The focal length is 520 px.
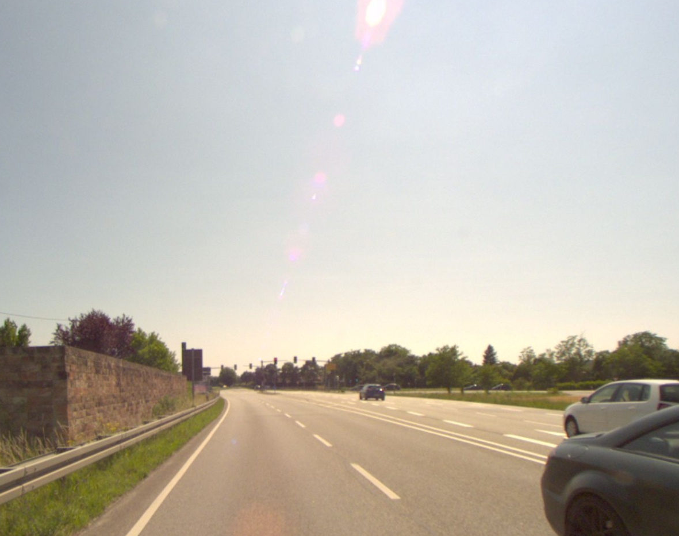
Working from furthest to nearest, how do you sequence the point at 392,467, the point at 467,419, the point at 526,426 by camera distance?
the point at 467,419, the point at 526,426, the point at 392,467

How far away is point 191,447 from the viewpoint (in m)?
13.2

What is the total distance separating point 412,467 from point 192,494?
4.39 m

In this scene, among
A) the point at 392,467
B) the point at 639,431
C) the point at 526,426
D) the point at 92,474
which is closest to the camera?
the point at 639,431

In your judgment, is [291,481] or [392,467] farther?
[392,467]

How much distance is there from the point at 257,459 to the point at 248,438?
4.41m

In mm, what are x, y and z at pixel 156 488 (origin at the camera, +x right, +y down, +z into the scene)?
(-3025, 3566, 7769)

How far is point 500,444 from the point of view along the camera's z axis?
12.9m

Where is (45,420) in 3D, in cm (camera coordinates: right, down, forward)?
(-540, 266, 852)

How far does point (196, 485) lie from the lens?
7986mm

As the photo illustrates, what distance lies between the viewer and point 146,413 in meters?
18.0

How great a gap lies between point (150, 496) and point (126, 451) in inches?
79.1

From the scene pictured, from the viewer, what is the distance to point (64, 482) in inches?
229

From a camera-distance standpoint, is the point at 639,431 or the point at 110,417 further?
the point at 110,417

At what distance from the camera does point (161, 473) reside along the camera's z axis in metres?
9.22

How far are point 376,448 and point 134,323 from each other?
27348mm

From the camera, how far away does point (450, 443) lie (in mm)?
13260

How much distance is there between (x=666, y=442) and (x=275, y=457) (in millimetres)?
9162

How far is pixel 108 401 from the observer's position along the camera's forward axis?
11930 mm

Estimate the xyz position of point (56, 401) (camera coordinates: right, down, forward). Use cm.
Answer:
(-516, 231, 858)

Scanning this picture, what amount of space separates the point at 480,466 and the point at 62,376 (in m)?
7.99

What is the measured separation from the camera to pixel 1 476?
5.91m

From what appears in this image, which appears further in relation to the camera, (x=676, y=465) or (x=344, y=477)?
(x=344, y=477)
